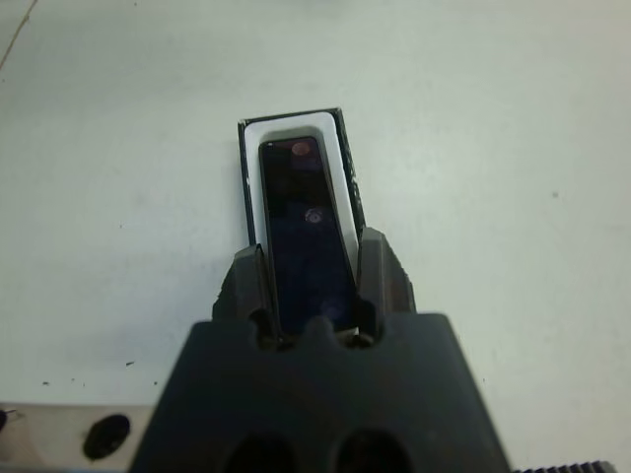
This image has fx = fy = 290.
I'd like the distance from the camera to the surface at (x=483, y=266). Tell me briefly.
Roughly 0.145 metres.
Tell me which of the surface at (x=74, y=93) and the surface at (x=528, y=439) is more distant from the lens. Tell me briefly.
That's the surface at (x=74, y=93).
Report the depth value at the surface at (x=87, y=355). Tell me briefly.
Looks like 0.125 metres.
